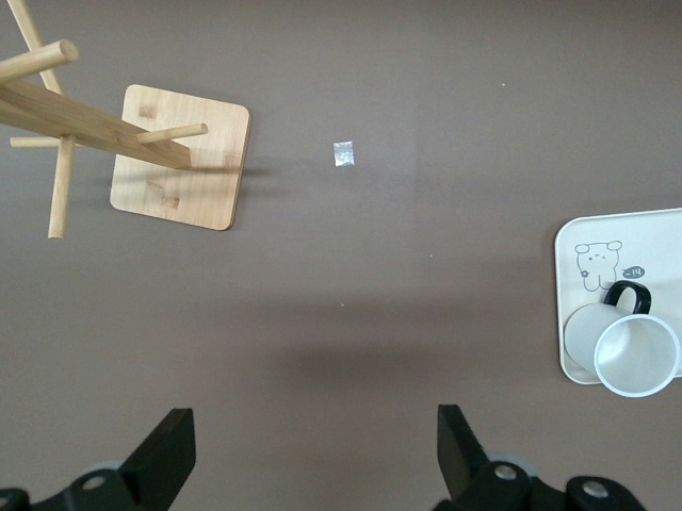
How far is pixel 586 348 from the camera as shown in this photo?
47.7 centimetres

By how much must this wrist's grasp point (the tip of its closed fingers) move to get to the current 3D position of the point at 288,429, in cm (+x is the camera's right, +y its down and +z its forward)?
(-6.6, 16.9, 39.7)

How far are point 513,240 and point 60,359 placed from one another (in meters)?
0.629

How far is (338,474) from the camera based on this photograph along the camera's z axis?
1.854 feet

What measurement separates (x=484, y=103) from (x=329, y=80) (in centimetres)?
19.6

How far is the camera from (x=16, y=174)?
1.773 feet

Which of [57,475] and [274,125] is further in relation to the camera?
[57,475]

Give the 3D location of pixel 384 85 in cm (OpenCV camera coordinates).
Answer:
(5.0, -21.9, 51.5)

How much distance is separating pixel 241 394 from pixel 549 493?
20.03 inches

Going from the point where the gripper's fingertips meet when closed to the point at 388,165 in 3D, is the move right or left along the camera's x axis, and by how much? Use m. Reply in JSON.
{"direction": "right", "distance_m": 0.066}

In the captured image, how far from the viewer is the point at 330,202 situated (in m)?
0.531

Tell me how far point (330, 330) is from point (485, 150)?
0.998 ft

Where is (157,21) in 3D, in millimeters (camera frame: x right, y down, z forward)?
(-236, -301, 517)

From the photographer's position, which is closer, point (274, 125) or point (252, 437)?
point (274, 125)

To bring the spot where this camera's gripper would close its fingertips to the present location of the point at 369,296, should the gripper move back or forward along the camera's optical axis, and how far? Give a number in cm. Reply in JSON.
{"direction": "forward", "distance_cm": 37.6}

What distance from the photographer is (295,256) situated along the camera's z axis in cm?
53.8

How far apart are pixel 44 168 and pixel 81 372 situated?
0.278 m

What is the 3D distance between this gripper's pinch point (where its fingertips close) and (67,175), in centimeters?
27.6

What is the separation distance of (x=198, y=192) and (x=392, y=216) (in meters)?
0.250

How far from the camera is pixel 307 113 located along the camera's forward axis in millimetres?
521

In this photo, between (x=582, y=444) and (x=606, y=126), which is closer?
(x=606, y=126)

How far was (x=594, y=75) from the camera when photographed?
1.662 ft

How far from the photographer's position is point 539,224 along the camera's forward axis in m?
0.526

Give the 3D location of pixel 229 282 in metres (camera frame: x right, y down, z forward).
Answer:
(-0.151, 0.030, 0.545)

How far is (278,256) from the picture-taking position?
1.769ft
